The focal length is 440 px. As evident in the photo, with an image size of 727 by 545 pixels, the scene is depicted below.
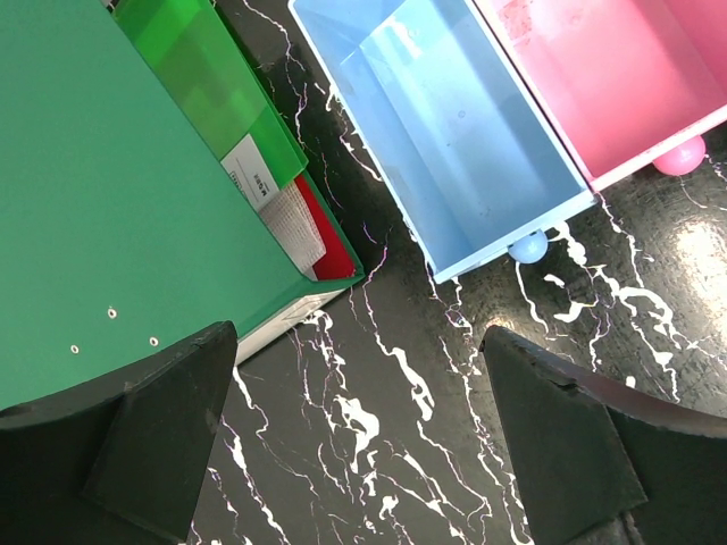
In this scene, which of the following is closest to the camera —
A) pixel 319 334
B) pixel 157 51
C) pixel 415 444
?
pixel 415 444

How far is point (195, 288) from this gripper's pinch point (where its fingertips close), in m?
0.145

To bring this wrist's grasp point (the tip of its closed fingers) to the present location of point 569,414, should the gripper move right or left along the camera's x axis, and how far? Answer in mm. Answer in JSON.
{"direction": "right", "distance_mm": 44}

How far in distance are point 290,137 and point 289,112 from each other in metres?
0.028

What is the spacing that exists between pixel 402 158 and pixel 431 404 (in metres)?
0.159

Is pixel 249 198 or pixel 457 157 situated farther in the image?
pixel 249 198

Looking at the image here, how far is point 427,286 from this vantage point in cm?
28.6

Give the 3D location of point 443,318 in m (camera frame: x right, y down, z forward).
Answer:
(0.050, 0.027, 0.283)

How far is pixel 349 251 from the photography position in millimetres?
300

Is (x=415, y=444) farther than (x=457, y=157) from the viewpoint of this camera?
Yes

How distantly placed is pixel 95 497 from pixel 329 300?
0.231 metres

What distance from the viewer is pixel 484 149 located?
0.845 feet

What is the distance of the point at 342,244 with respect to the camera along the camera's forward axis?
30.1 cm

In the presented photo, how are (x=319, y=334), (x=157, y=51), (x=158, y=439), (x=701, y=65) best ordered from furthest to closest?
(x=157, y=51)
(x=319, y=334)
(x=701, y=65)
(x=158, y=439)

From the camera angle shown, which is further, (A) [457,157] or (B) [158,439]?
(A) [457,157]

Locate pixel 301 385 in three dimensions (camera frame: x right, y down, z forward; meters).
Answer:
(-0.048, 0.083, 0.337)

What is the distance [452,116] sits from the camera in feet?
0.865

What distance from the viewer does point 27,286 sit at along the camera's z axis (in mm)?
303

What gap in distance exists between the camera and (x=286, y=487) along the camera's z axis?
1.159 feet

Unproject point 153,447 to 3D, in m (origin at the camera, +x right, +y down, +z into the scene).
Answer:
(-0.045, 0.036, 0.093)

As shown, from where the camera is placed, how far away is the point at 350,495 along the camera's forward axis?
1.076 ft

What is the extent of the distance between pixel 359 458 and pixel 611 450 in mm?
270

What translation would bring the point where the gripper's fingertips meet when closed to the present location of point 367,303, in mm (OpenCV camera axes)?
(4, -1, 157)

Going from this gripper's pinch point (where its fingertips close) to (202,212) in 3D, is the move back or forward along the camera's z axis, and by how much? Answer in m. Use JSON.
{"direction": "forward", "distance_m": 0.091}

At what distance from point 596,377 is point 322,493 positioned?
29.2 centimetres

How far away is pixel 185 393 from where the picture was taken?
0.109 meters

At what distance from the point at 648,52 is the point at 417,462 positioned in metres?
0.274
